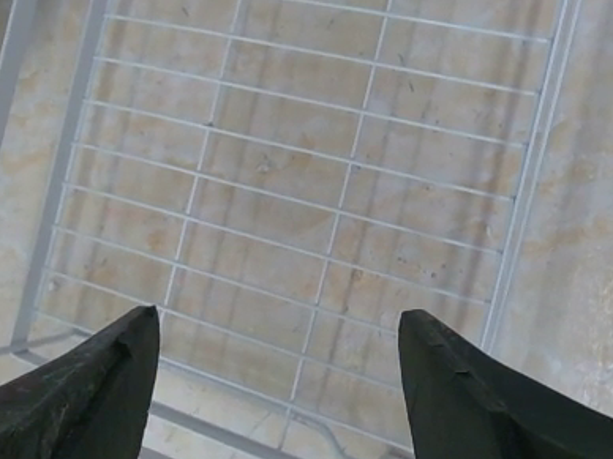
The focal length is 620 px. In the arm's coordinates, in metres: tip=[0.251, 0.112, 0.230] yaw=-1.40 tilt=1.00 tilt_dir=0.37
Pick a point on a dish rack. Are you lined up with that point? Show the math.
Dish rack: at (299, 149)
Where the gripper would land if lowered straight down: (393, 296)
Gap right in the picture ≈ -0.056 m
Gap up in the picture ≈ 0.089 m
Picture right, in the arm's axes = (cos(yaw), sin(yaw)) = (cos(-1.40), sin(-1.40)) = (0.170, -0.985)
Picture up, in the arm's axes = (-sin(yaw), cos(yaw)) = (0.985, 0.170)
Move = gap right * picture right + gap up * picture up = -0.056 * (0.170, -0.985) + 0.089 * (0.985, 0.170) = (0.078, 0.070) m
Goal = tip + move = (0.251, 0.112) + (0.078, 0.070) = (0.329, 0.182) m
Length of the move = sqrt(0.078^2 + 0.070^2) = 0.105 m
Lined up (within 0.02 m)? 0.105 >= 0.02, so no
